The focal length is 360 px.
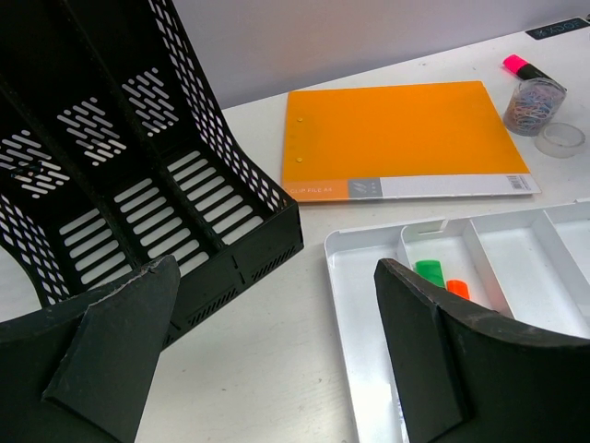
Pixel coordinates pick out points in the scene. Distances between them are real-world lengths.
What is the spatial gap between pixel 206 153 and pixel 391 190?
0.887 feet

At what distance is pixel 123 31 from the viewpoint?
0.40 meters

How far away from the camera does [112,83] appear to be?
38.3 cm

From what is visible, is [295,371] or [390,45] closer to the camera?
[295,371]

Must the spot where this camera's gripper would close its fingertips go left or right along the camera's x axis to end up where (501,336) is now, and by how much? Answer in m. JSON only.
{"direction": "right", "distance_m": 0.045}

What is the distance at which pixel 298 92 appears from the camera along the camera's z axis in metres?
0.60

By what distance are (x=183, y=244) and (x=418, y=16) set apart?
516 millimetres

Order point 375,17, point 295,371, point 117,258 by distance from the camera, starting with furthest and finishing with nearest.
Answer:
point 375,17 > point 117,258 > point 295,371

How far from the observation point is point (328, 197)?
45.8 cm

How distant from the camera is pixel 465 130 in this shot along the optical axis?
0.52 metres

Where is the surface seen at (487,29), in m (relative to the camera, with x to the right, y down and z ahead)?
(0.355, -0.347, 0.638)

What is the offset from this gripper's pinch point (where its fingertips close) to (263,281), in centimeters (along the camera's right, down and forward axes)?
(-2.3, 4.8, 26.6)

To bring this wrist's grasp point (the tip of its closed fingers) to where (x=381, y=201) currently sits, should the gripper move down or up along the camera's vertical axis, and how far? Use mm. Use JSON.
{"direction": "up", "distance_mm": 46}

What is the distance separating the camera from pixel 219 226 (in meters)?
0.46

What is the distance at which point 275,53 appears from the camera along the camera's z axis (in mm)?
565

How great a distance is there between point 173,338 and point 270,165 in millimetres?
265

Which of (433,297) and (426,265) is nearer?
(433,297)

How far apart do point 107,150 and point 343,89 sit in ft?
1.23

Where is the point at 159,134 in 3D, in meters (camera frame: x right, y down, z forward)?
(-0.182, -0.128, 0.510)

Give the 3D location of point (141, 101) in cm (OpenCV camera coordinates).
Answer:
(-18.9, -15.9, 46.3)

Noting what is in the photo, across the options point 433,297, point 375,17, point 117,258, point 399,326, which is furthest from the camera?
point 375,17

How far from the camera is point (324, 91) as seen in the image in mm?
600

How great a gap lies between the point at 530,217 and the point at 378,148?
20.6 centimetres

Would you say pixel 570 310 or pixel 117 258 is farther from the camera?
pixel 117 258

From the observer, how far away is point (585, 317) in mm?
348

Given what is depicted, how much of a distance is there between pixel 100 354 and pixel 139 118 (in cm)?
44.9

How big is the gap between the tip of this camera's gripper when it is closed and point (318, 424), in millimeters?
244
